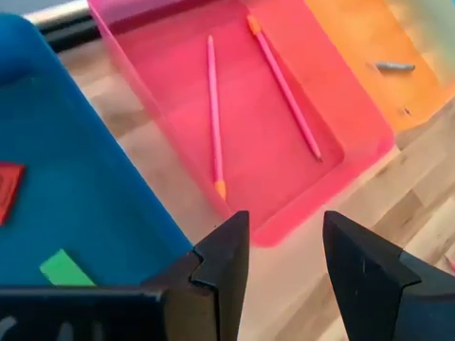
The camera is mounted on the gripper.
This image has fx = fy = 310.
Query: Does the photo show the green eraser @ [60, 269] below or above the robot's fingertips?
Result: below
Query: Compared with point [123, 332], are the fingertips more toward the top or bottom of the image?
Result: top
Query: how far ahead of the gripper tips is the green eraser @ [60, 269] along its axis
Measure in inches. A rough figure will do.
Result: 4
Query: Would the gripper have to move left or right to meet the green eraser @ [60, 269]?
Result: left
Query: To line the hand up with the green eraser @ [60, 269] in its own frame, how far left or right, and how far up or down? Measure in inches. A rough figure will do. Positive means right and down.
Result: (-7, 4)
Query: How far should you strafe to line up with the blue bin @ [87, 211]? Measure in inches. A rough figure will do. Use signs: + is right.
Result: -6
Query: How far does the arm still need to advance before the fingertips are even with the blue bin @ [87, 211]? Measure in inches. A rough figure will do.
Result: 5
